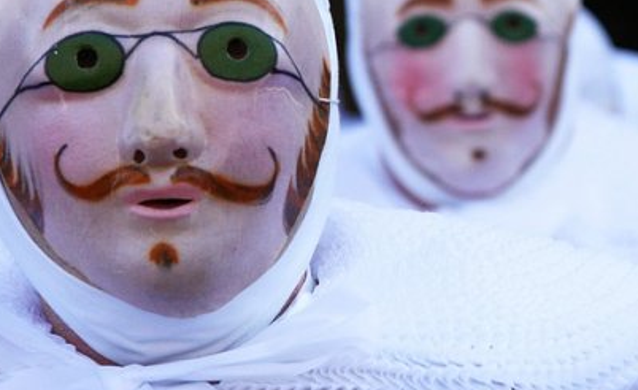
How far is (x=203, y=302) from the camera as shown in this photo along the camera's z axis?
2.12 metres

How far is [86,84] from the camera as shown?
2098 millimetres

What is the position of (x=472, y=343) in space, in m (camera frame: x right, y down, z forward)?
(0.15, 0.15, 2.17)

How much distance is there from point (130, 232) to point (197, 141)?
0.11 metres

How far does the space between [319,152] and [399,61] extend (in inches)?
56.3

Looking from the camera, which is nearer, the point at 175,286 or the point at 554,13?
the point at 175,286

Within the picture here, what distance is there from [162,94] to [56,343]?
28 cm

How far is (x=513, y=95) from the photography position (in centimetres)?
356

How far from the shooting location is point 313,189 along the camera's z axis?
220 centimetres

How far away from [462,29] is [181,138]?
5.07ft

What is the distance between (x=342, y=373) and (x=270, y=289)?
0.11 meters

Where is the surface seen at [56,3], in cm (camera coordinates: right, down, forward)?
(-25, -18, 213)

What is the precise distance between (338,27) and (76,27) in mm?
7758

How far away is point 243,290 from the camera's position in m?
2.14

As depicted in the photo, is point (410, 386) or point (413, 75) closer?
point (410, 386)

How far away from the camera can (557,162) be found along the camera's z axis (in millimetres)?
3644

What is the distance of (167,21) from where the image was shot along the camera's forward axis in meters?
2.11

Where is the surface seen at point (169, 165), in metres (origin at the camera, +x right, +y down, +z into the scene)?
(-0.14, -0.03, 2.07)

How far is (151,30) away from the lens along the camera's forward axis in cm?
210

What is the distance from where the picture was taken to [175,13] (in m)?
2.11
